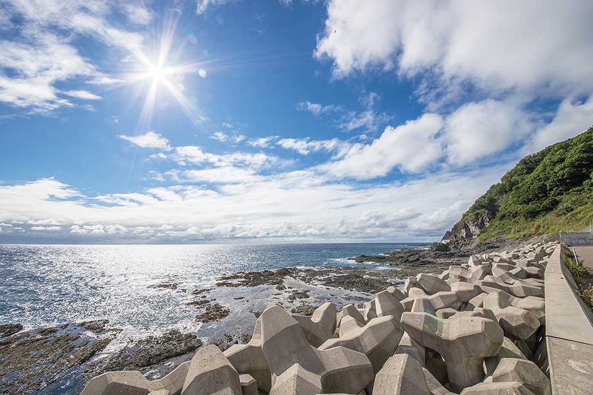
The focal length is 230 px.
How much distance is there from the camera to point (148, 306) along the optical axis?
54.5 feet

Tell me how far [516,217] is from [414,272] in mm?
29529

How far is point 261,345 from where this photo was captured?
4199mm

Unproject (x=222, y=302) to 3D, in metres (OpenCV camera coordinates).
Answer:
(-5.50, 7.79, 16.95)

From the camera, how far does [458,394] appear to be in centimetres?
338

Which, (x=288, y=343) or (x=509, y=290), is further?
(x=509, y=290)

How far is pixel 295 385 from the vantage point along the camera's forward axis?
267 cm

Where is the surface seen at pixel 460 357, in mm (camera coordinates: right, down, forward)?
(2622, 2548, 3646)

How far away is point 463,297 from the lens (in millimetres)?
6418

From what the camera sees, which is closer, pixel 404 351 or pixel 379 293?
pixel 404 351

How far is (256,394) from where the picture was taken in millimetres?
3213

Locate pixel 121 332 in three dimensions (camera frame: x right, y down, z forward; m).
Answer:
(-8.93, 6.91, 11.67)

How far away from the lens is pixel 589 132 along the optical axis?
1607 inches

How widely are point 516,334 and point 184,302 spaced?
62.5ft

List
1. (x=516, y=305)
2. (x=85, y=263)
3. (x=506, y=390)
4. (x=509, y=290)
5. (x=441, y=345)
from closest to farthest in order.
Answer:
(x=506, y=390)
(x=441, y=345)
(x=516, y=305)
(x=509, y=290)
(x=85, y=263)

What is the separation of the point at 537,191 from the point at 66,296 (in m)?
65.2

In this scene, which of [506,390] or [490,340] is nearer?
[506,390]

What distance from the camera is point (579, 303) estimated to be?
4.21 meters

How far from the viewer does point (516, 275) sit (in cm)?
861

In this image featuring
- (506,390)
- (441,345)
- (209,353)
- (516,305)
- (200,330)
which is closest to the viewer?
(506,390)

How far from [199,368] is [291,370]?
1.25 metres

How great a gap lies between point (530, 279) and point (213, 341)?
494 inches

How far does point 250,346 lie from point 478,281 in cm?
797
